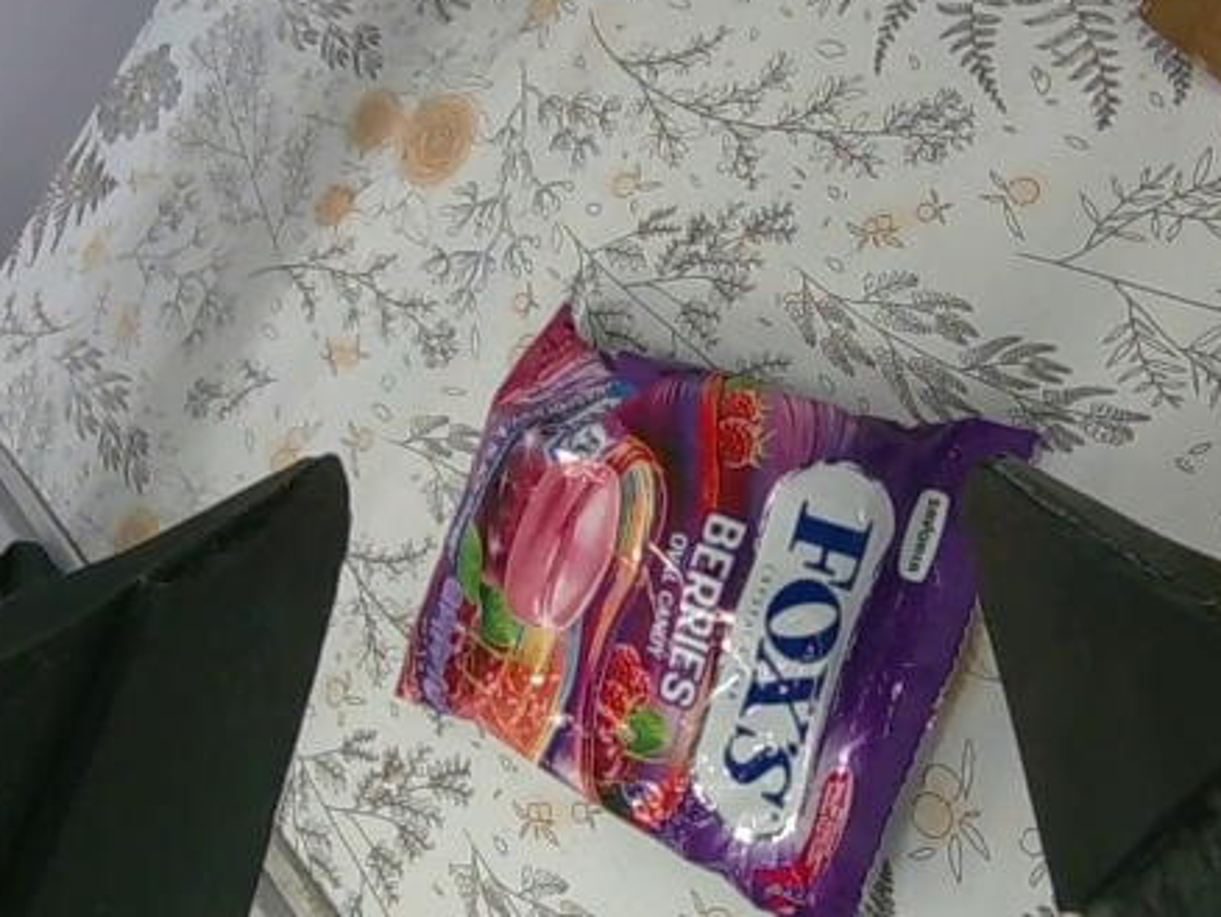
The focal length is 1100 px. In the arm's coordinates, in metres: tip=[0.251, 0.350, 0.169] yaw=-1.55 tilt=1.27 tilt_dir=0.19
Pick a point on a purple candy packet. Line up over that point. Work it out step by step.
Purple candy packet: at (706, 642)
Going straight down, the gripper lands at: (959, 602)
Offset right in the image: about -0.066 m
Offset up in the image: about -0.007 m
Image right, in the arm's axes = (cos(yaw), sin(yaw)) = (cos(-1.55), sin(-1.55)) = (0.021, -1.000)
Image up, in the arm's axes = (-sin(yaw), cos(yaw)) = (1.000, 0.021)
Move = offset right * image right + offset up * image up = -0.066 * (0.021, -1.000) + (-0.007) * (1.000, 0.021) = (-0.008, 0.066) m
New position = tip + move = (0.251, 0.350) + (-0.008, 0.066) = (0.243, 0.416) m
Length of the move = sqrt((-0.008)^2 + 0.066^2) = 0.066 m
Lined up already (within 0.02 m)? 0.066 >= 0.02, so no
